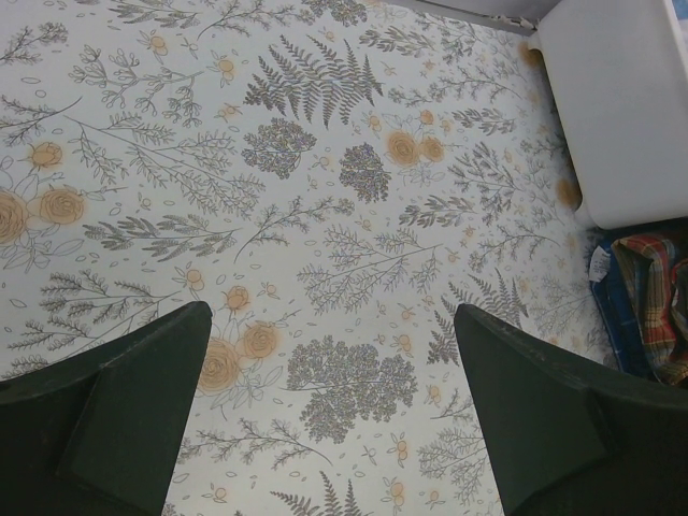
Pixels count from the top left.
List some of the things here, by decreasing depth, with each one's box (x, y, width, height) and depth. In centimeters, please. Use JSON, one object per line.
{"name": "plaid cloth", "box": [591, 240, 66, 141], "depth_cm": 52.8}
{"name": "plaid cloth", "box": [672, 259, 16, 100], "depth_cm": 49.5}
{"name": "plaid cloth", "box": [612, 232, 76, 153], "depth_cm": 48.1}
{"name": "white plastic container", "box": [530, 0, 158, 229], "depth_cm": 47.1}

